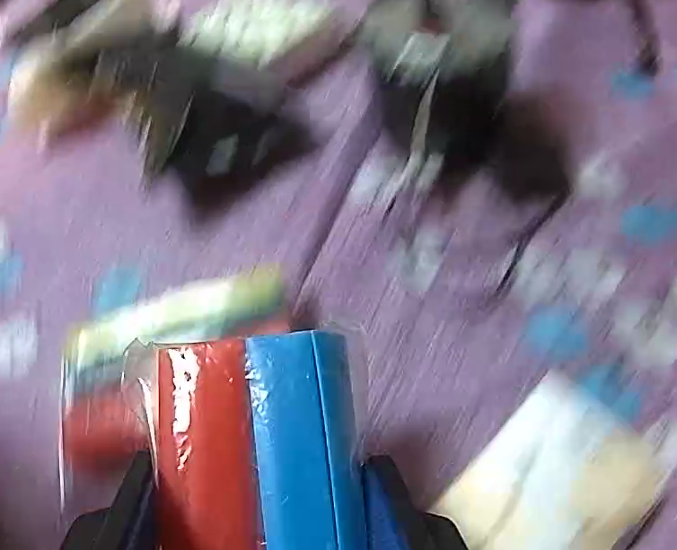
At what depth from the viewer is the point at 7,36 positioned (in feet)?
1.136

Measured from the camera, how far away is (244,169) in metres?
0.229

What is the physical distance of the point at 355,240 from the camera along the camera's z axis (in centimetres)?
19.9

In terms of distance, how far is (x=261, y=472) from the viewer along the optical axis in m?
0.098

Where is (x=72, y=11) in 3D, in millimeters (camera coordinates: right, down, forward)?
(-190, -204, 346)

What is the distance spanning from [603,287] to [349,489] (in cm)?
12.1

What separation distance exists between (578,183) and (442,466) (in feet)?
0.393

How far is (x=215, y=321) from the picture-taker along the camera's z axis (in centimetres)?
16.5

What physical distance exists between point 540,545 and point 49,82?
28.3cm

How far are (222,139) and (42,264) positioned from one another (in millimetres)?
98

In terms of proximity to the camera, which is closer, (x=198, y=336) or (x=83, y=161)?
(x=198, y=336)

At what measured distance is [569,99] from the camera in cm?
22.4

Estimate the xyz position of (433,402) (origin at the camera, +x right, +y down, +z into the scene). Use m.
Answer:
(0.029, 0.038, 0.161)

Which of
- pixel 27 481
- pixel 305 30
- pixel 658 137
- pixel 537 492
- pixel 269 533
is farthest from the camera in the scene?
pixel 305 30

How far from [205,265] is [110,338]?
4.7 cm

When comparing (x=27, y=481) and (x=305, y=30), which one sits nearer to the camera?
(x=27, y=481)

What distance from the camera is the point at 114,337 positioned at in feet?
0.564

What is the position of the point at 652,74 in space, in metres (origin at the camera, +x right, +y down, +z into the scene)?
(0.159, -0.101, 0.230)

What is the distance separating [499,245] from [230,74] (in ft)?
0.417

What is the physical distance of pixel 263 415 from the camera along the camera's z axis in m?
0.103

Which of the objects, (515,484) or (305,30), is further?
(305,30)

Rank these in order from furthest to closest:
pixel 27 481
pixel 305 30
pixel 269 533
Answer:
pixel 305 30 → pixel 27 481 → pixel 269 533

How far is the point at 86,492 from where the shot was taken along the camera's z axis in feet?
0.516
